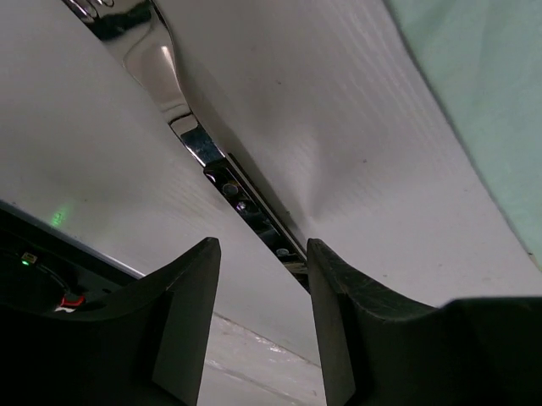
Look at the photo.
The surface at (394, 104) to the surface at (481, 249), how far?
93 mm

What's the z-distance of the surface at (287, 277) from the camera?
197 mm

How far does the surface at (325, 177) sit from the surface at (179, 268)?
68 mm

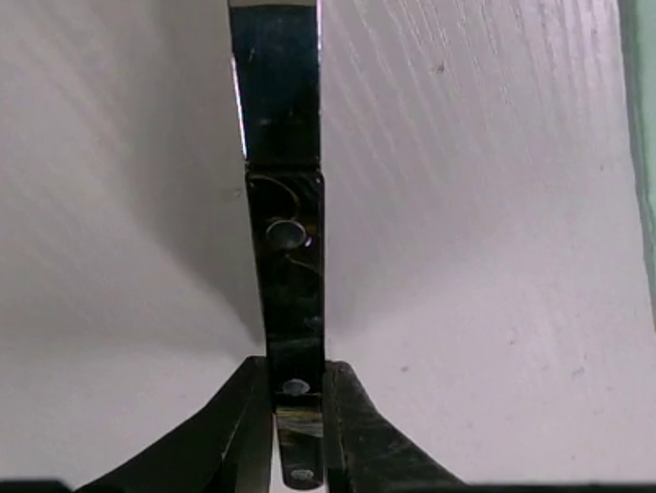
The surface at (632, 38) to the surface at (257, 364), how far?
93 mm

What's the z-distance of the surface at (371, 443) from the camera?
89 mm

How far does the surface at (521, 490) sit from the surface at (371, 443)?
58 mm

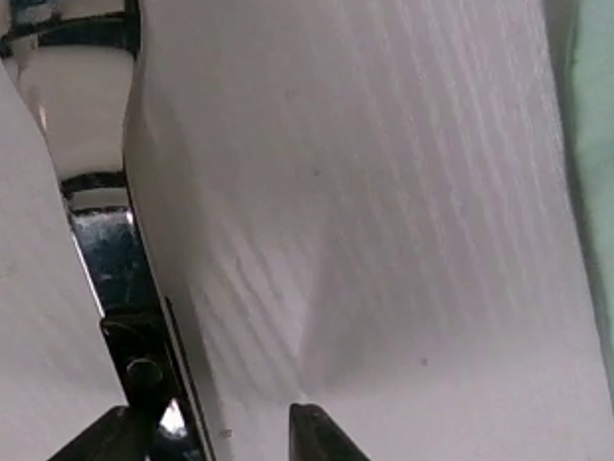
The surface at (26, 434) to the surface at (143, 351), how far?
47 mm

What's the z-distance of the surface at (135, 357) from the camera?
134 mm

How far does the surface at (98, 216) sit from the surface at (430, 268)?
56 mm

